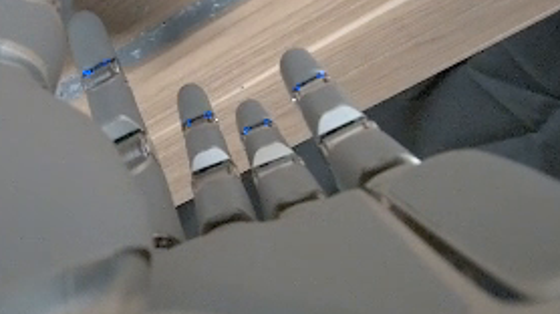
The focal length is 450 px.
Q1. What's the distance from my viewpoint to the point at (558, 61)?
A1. 514 millimetres

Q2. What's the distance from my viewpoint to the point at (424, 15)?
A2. 362 millimetres

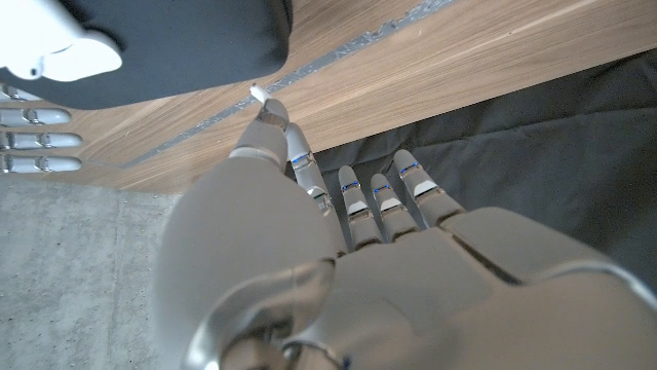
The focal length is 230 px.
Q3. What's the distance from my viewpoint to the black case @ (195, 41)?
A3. 160 millimetres

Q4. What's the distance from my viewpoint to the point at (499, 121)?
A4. 438 millimetres

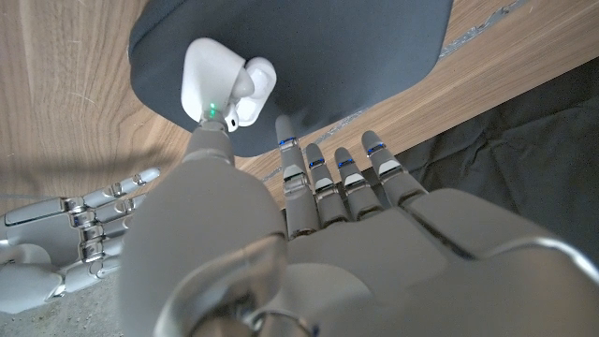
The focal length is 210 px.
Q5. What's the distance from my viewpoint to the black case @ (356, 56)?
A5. 155 millimetres

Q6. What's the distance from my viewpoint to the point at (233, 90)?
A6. 122 millimetres

